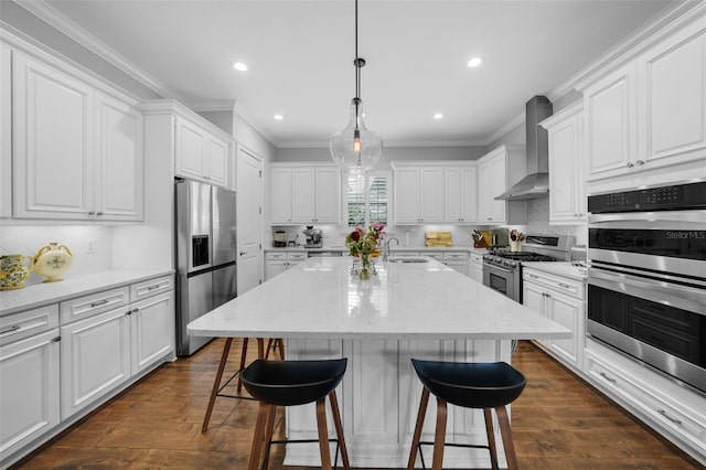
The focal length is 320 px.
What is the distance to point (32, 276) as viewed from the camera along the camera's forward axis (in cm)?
230

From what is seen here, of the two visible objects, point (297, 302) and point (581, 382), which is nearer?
point (297, 302)

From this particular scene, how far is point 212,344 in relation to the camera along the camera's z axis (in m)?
3.52

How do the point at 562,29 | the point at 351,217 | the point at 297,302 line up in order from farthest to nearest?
the point at 351,217 → the point at 562,29 → the point at 297,302

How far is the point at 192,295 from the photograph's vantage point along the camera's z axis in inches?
124

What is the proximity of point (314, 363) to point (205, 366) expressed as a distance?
6.57ft

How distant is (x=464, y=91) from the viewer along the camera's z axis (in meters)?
3.71

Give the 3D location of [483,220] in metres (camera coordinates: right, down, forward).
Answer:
(2.17, -0.25, 5.26)

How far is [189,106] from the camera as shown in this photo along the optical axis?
405cm

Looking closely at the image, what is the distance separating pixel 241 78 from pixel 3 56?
6.22ft

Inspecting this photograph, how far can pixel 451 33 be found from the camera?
2.61 m

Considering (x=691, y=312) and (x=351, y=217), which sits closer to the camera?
(x=691, y=312)

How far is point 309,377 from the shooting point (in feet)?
4.41

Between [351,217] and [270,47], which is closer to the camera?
[270,47]

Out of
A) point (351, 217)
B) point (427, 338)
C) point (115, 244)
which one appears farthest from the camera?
point (351, 217)

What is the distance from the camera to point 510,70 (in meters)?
3.21

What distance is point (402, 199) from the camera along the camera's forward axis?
18.4 ft

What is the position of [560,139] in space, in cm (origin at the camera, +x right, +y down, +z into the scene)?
(217, -99, 330)

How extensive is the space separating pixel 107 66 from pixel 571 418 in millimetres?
4676

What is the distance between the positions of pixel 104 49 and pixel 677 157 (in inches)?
169

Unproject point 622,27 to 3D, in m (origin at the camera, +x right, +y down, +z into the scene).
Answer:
(2.15, -1.66, 2.53)

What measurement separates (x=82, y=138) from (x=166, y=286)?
1.35m

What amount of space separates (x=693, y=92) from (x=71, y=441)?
13.2 ft
